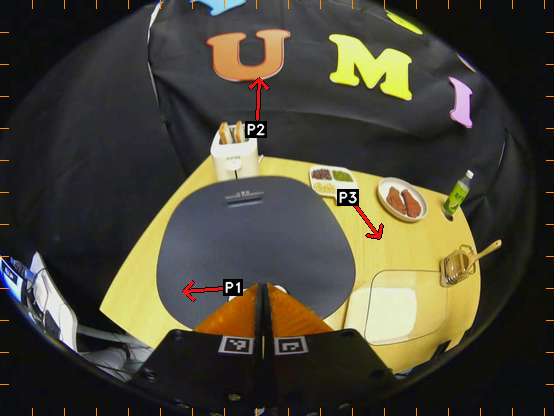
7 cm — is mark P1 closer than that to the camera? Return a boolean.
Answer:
false
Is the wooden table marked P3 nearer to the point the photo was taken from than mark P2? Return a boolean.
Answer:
true
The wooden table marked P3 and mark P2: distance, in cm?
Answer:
70.1 cm
